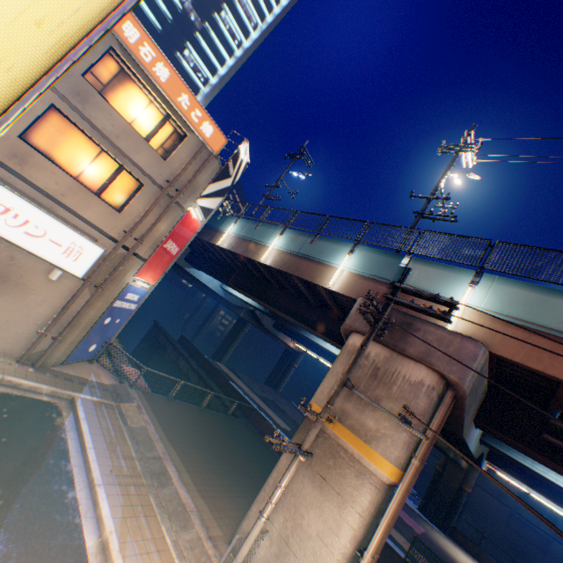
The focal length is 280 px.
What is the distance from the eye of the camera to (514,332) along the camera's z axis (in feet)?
27.1

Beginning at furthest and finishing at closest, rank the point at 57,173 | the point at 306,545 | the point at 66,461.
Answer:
the point at 57,173 → the point at 66,461 → the point at 306,545

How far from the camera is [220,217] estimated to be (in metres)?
21.8

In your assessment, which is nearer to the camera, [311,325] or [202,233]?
[311,325]

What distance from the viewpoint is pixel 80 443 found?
30.0ft

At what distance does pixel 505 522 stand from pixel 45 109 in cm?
5435

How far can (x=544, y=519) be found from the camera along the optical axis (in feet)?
13.9

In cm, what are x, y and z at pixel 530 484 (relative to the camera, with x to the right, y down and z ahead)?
(1753, 1430, 1986)

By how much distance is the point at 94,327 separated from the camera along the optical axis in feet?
41.7

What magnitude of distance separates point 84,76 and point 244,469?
17.6 m

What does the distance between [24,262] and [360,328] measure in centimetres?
1233

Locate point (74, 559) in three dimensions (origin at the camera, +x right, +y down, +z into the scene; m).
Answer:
(-4.48, 6.00, 6.08)

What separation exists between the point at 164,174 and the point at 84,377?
9734 mm

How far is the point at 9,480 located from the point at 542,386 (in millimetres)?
14877

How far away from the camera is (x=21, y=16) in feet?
6.68

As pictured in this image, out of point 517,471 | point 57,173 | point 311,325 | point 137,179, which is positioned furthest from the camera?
point 517,471

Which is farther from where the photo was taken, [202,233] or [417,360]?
[202,233]

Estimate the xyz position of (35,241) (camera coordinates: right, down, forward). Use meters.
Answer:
(-8.78, -1.43, 10.05)

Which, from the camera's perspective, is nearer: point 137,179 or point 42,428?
point 42,428

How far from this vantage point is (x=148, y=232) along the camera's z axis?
1230 cm

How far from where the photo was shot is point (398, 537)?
18.7 meters

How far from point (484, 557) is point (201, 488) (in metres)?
32.1

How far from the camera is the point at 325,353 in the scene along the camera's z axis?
33469 mm
